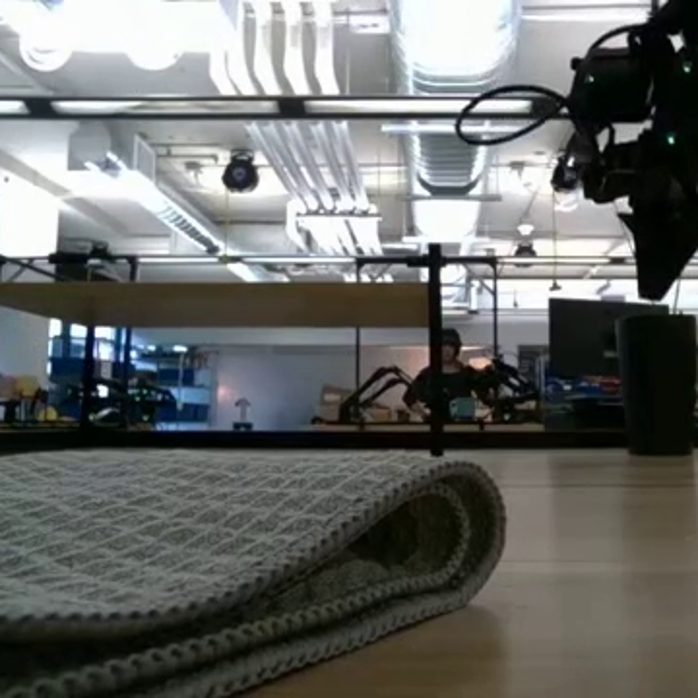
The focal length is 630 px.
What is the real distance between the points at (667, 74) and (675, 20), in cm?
4.2
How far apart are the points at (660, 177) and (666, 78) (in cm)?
12.2
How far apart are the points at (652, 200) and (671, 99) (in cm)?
11.7
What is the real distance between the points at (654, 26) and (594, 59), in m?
0.069
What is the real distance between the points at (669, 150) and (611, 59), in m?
0.117
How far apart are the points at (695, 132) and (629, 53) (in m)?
0.110
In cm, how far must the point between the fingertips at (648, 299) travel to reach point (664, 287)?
1.9
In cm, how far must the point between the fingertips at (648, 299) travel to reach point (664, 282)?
2.3
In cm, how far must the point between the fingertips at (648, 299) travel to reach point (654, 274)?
3.2
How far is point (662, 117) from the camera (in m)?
0.540
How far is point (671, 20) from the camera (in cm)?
52.8
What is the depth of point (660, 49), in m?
0.552
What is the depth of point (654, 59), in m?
0.570
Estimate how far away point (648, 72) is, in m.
0.560
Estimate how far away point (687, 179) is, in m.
0.534
